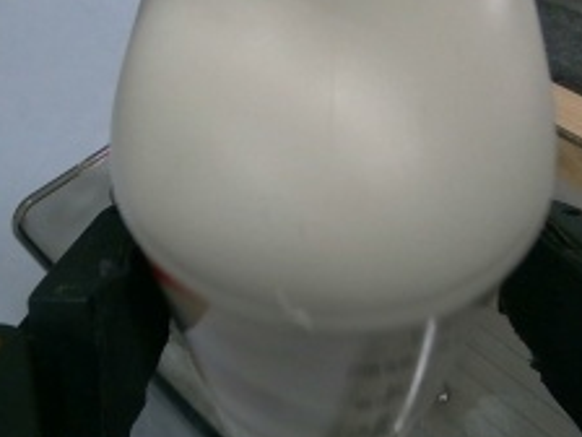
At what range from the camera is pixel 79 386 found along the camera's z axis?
0.230 ft

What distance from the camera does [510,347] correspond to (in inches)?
9.00

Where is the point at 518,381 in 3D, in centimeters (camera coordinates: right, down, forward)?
(8.8, 6.3, 22.1)

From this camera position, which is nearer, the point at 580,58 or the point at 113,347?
the point at 113,347

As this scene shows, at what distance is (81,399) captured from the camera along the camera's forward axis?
0.071 meters

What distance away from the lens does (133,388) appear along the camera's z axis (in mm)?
78

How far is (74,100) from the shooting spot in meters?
0.318

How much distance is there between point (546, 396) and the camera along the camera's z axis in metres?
0.217

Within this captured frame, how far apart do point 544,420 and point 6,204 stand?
0.257m

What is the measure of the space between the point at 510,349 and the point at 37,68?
299 mm

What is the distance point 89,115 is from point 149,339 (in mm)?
257

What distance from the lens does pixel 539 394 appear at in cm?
21.8

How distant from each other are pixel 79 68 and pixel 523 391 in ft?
0.952

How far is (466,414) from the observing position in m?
0.214

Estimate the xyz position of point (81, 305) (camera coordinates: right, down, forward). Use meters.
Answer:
(-0.025, 0.010, 0.068)

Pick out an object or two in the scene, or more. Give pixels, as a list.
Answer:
- white pump bottle [336, 133]
